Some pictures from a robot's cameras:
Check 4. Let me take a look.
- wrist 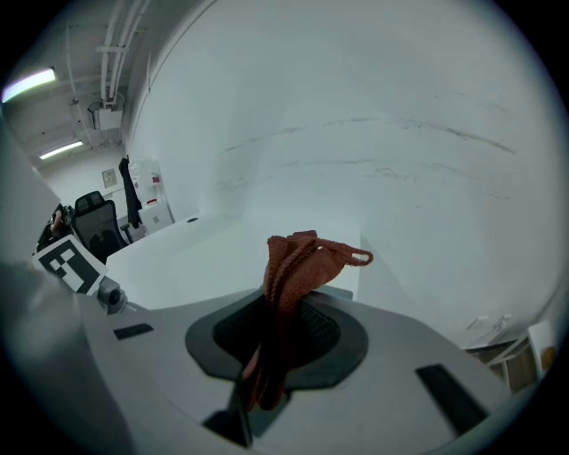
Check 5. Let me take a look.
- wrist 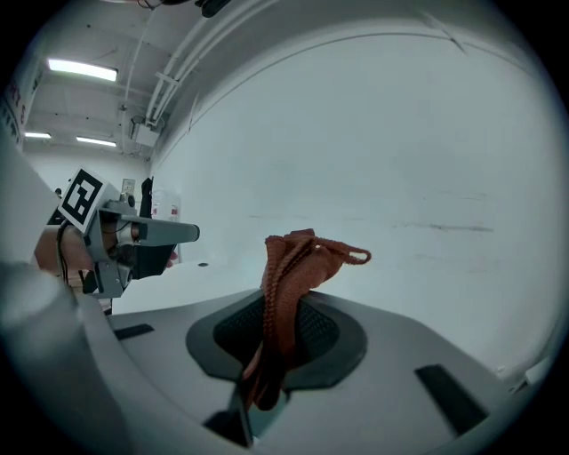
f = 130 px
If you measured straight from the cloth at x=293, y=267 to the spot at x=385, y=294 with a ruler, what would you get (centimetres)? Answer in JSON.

{"result_cm": 47.6}

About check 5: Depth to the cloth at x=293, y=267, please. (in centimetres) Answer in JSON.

{"result_cm": 9.4}

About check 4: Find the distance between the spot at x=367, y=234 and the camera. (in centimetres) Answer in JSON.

{"result_cm": 37.0}

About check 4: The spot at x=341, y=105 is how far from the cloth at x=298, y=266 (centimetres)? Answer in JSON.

{"result_cm": 41.5}

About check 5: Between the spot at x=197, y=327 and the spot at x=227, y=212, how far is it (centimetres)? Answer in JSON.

{"result_cm": 80.4}

